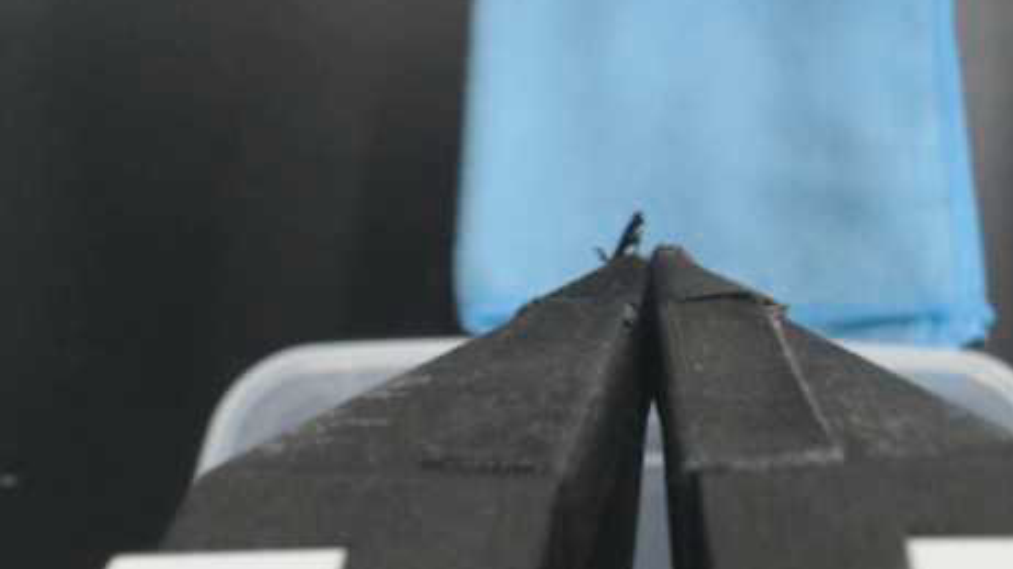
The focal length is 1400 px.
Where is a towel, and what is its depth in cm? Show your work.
Pixel: (715, 113)
Edge pixels: (464, 125), (965, 125)
Size in pixels = 965 - 464 = 501 px
Physical size ≈ 15.7 cm
Distance from the camera = focal length · physical size / size in pixels = 1400 · 15.7 / 501 = 43.9 cm
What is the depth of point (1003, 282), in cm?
41.4
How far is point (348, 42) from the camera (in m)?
0.460
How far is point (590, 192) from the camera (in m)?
0.424
